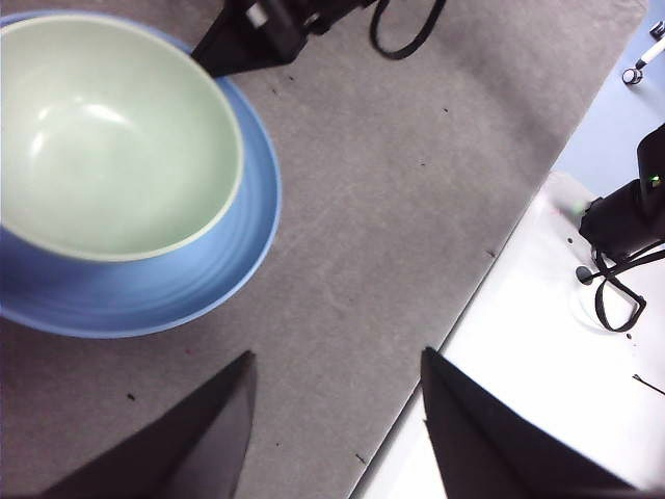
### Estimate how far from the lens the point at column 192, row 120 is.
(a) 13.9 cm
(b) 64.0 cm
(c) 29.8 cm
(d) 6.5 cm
(c) 29.8 cm

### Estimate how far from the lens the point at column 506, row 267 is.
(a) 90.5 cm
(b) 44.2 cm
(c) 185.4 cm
(b) 44.2 cm

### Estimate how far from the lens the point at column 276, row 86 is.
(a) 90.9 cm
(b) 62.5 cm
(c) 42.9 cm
(c) 42.9 cm

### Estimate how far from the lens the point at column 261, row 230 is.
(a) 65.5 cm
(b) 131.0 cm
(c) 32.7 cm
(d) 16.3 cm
(c) 32.7 cm

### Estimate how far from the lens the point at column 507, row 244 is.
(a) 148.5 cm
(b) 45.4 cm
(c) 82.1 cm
(b) 45.4 cm

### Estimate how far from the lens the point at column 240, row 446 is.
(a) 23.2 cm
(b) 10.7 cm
(b) 10.7 cm

